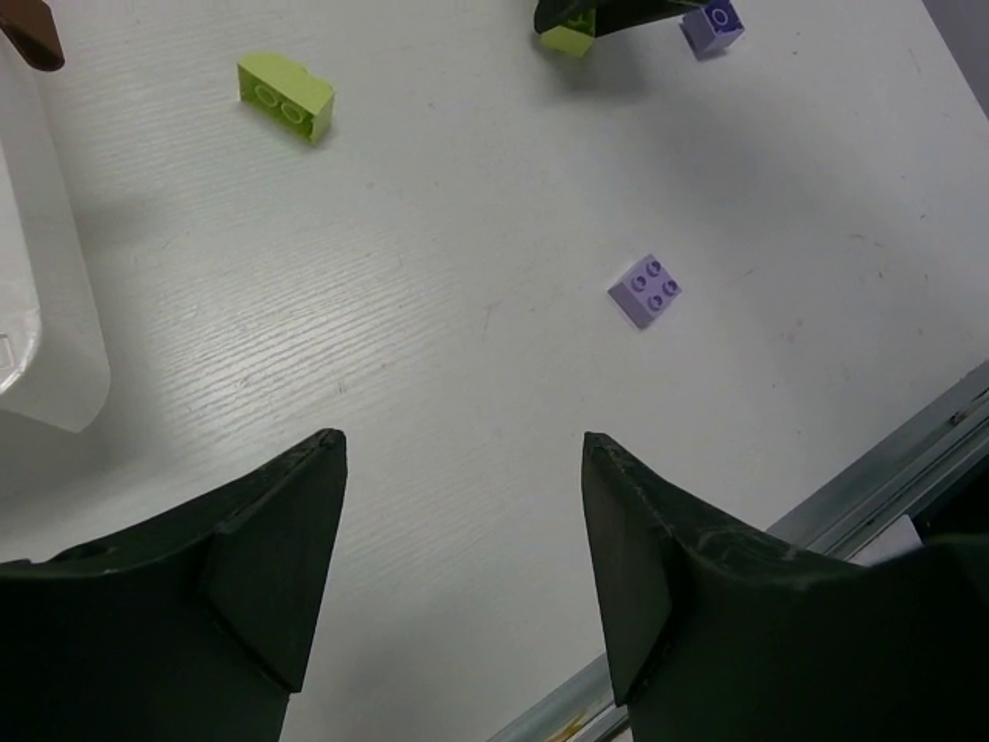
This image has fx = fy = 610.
Input: If the yellow-green lego @ (280, 85) shifted slightly left in the frame, would the horizontal distance between the yellow-green lego @ (280, 85) and the lavender brick @ (646, 289) shrink?
Output: no
Input: Counting objects from the left edge of the photo, would the lavender brick @ (646, 289) be counted before the yellow-green lego @ (280, 85)?
Output: no
